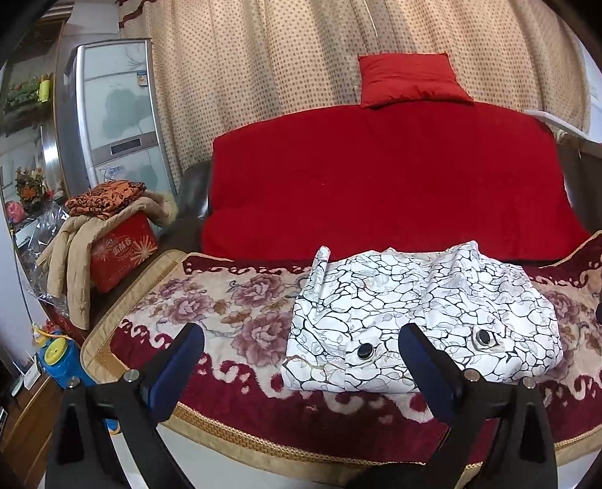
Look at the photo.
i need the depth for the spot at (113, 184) 0.666 meters
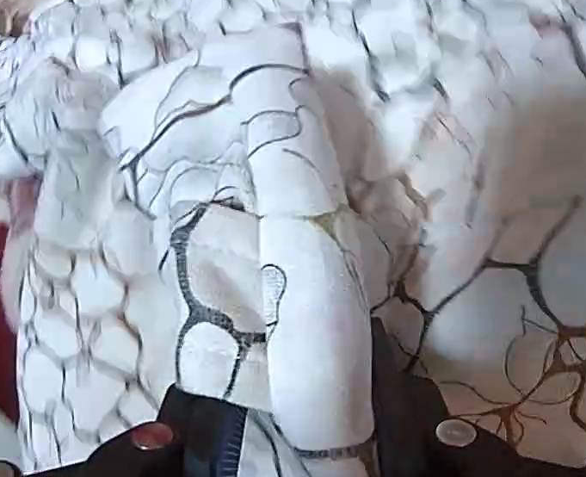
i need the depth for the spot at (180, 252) 0.117 meters
